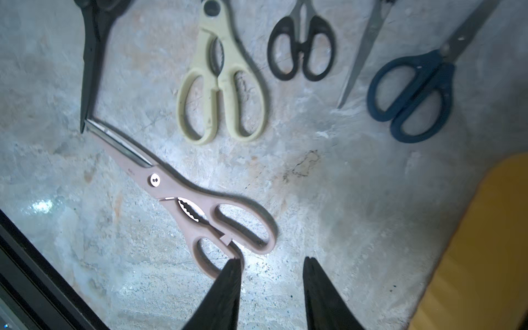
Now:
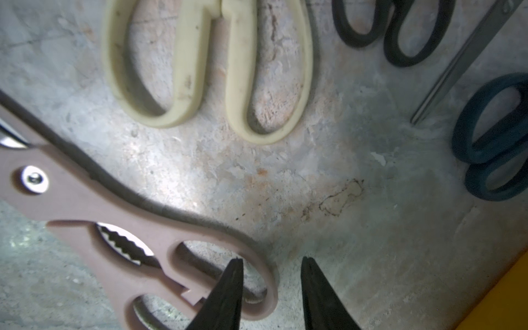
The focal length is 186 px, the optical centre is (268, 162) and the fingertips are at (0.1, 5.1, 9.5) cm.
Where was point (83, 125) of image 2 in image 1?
[171, 153]
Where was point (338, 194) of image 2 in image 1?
[303, 162]
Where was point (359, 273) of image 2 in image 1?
[335, 215]
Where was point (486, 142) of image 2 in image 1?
[393, 104]
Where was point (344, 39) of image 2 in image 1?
[280, 78]
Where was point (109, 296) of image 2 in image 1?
[187, 243]
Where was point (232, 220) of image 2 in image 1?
[243, 189]
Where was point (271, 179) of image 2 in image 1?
[260, 160]
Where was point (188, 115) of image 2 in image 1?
[211, 135]
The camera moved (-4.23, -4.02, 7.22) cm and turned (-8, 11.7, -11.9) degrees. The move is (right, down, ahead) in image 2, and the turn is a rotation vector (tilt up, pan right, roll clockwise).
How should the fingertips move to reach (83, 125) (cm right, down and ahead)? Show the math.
In image 1: (171, 153)
Lens distortion: small
Corrected for the turn = (171, 153) rotated by (8, -11.7, 11.9) degrees = (121, 96)
Shift in x = 121 - 83 = 38 px
Pixels from centre = 121 - 268 = -147 px
Depth = (focal length * move right - pixels from centre * move ahead) / shift = (186 * (-4.23) - (-147) * 7.22) / 38 = (-786.78 - (-1061.34)) / 38 = 274.56 / 38 = 7.2 cm
Right of the camera = (x - centre x) * depth / focal length = (83 - 268) * 7.2 / 186 = -7.2 cm
Down from the camera = (y - centre y) * depth / focal length = (125 - 162) * 7.2 / 186 = -1.4 cm
From the fingertips = (right, down, depth) - fingertips = (-7.2, -1.4, 7.2) - (0.1, 5.1, 9.5) = (-7.3, -6.5, -2.3) cm
Would closing now pinch that exact spot? no
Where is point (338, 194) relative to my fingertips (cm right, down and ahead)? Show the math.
In image 1: (303, 162)
Lens distortion: small
Corrected for the turn = (303, 162) rotated by (8, -11.7, 11.9) degrees = (267, 139)
Shift in x = 267 - 338 = -71 px
Pixels from centre = 267 - 268 = -1 px
Depth = (focal length * move right - pixels from centre * move ahead) / shift = (186 * (-4.23) - (-1) * 7.22) / (-71) = (-786.78 - (-7.22)) / (-71) = -779.56 / (-71) = 11.0 cm
Right of the camera = (x - centre x) * depth / focal length = (338 - 268) * 11.0 / 186 = 4.1 cm
Down from the camera = (y - centre y) * depth / focal length = (194 - 162) * 11.0 / 186 = 1.9 cm
From the fingertips = (right, down, depth) - fingertips = (4.1, 1.9, 11.0) - (0.1, 5.1, 9.5) = (4.0, -3.2, 1.5) cm
Would closing now pinch that exact spot? no
